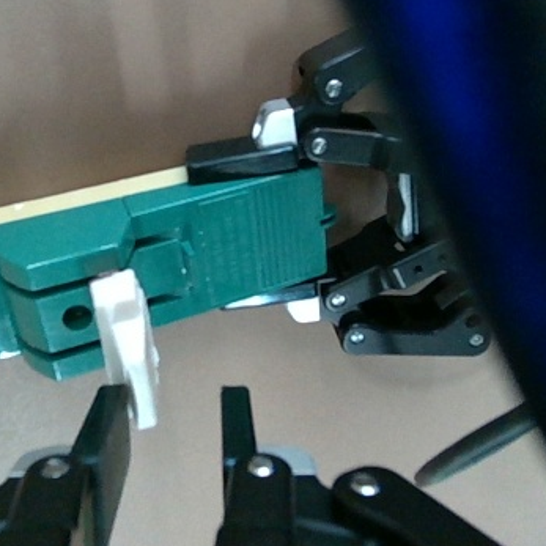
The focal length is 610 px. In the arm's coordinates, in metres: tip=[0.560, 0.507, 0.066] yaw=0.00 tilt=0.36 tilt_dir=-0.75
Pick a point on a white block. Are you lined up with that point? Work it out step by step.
White block: pixel (128, 351)
Where the gripper would land: (170, 414)
Error right in the picture: about -0.009 m
Error up in the picture: about 0.019 m
Picture right, in the arm's axes = (cos(yaw), sin(yaw)) = (cos(0.00), sin(0.00)) = (1.000, 0.000)
Picture up, in the arm's axes = (-sin(yaw), cos(yaw)) = (0.000, 1.000)
Move = error right * picture right + error up * picture up = -0.009 * (1.000, 0.000) + 0.019 * (0.000, 1.000) = (-0.009, 0.019) m
Target = tip + move = (0.560, 0.507) + (-0.009, 0.019) = (0.551, 0.526) m
Distance to move = sqrt((-0.009)^2 + 0.019^2) = 0.021 m
Lined up (within 0.02 m)? 0.021 >= 0.02, so no
